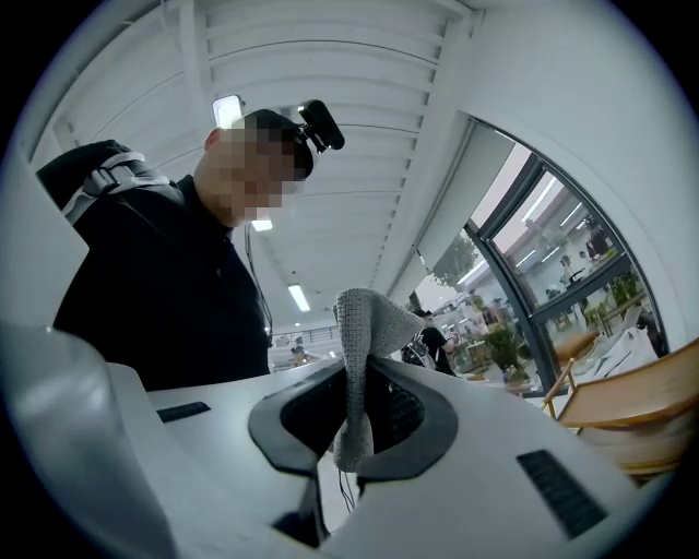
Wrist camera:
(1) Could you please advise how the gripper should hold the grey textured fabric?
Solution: Gently but firmly, without snagging it.
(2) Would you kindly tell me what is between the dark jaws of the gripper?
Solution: A piece of grey textured fabric is held between the gripper's jaws.
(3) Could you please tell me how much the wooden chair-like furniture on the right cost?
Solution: I'm afraid I can't tell its price from the photo.
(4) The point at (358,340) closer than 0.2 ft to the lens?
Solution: no
